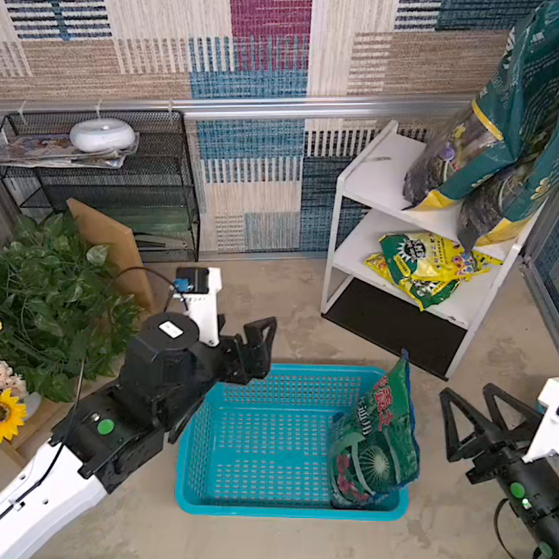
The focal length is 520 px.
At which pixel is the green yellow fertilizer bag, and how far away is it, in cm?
(428, 268), 89.8 cm
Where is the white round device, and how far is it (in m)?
(99, 134), 0.904 m
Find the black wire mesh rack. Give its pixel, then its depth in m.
(151, 193), 1.128 m
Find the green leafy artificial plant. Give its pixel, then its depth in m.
(52, 295), 0.827 m
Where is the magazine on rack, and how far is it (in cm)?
(53, 149), 91.2 cm
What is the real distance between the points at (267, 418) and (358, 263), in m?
0.34
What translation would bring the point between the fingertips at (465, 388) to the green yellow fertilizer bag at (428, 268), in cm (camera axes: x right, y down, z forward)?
4.2, -16.4, 27.6
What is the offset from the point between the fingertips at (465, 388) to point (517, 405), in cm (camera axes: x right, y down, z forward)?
5.8, 1.9, -1.0
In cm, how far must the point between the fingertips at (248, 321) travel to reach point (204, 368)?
13.5
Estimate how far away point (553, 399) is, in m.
0.52
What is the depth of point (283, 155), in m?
1.07
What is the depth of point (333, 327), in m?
1.09
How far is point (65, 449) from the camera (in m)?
0.47
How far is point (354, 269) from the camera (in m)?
0.97
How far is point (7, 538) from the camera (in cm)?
42.7
